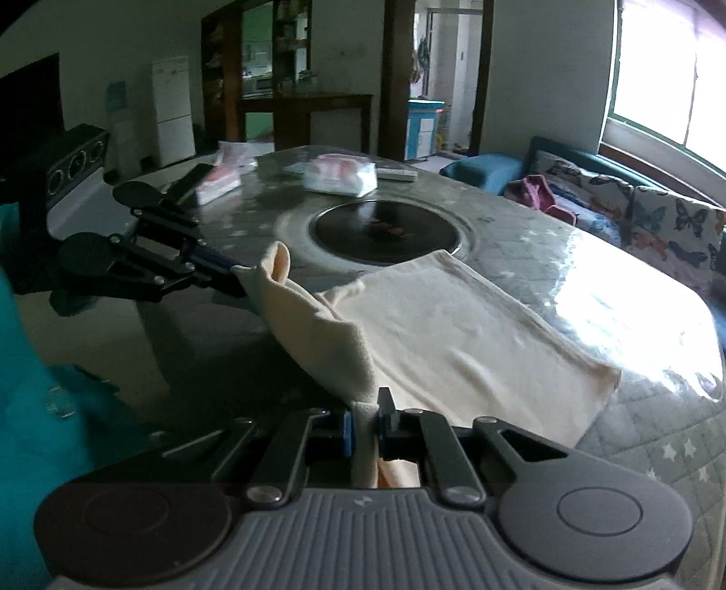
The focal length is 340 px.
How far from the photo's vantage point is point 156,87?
2827 mm

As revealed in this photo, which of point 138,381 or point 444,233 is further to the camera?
point 444,233

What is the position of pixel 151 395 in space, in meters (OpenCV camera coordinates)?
(-0.192, 0.071, 0.256)

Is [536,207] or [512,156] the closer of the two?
[536,207]

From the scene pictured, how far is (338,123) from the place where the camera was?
2550mm

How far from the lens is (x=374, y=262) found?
0.45 m

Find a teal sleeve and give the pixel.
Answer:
(27,409)

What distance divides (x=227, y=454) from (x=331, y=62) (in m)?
3.19

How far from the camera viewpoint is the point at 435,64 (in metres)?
3.48

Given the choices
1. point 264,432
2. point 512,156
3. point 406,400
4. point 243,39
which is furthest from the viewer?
point 243,39

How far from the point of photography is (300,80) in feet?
7.69

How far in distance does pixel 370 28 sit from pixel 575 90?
1634mm

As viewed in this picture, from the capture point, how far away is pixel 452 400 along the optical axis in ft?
0.89

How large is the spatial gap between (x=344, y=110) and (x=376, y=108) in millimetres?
288

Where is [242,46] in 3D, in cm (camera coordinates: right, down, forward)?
(-166.4, -372.0, 329.5)

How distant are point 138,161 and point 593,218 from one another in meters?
5.04

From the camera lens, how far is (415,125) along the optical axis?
9.787 feet

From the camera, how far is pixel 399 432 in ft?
0.34
